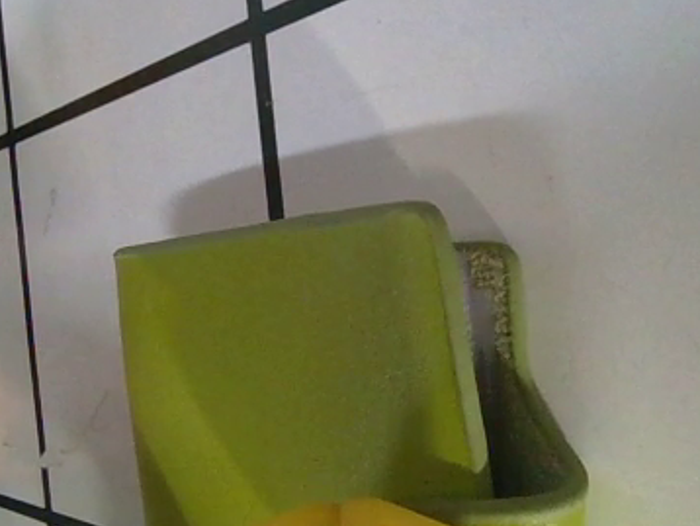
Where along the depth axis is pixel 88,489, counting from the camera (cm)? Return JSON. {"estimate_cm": 18.4}
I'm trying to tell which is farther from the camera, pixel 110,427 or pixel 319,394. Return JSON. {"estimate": "pixel 110,427"}
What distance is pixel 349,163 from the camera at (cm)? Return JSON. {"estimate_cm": 12.0}
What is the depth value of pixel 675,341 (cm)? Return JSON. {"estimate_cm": 8.8}
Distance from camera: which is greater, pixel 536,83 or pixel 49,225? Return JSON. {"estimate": "pixel 49,225"}
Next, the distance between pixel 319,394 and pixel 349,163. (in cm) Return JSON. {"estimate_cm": 3.7}
